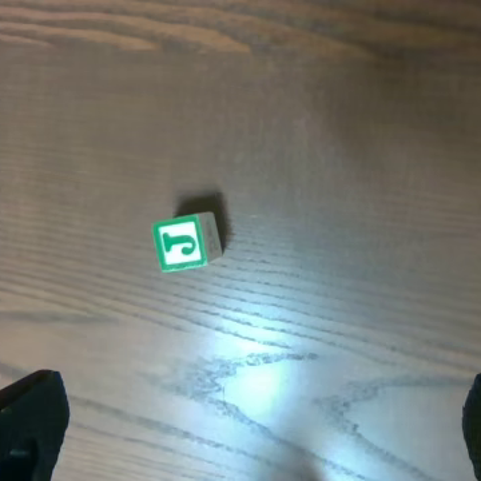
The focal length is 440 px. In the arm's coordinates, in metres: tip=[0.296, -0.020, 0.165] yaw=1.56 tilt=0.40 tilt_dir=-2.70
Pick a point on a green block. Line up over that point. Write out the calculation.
Green block: at (185, 234)
Where the gripper would land: (311, 270)
Error right in the image ~ -0.069 m
Error up in the image ~ 0.022 m
Image right, in the arm's axes = (cos(yaw), sin(yaw)) = (cos(1.56), sin(1.56)) = (0.011, 1.000)
Image up, in the arm's axes = (-sin(yaw), cos(yaw)) = (-1.000, 0.011)
Move = error right * image right + error up * image up = -0.069 * (0.011, 1.000) + 0.022 * (-1.000, 0.011) = (-0.023, -0.069) m
Goal = tip + move = (0.296, -0.020) + (-0.023, -0.069) = (0.273, -0.089) m
Distance to move = sqrt((-0.023)**2 + (-0.069)**2) = 0.073 m
Already lined up (within 0.02 m)? 0.073 >= 0.02, so no
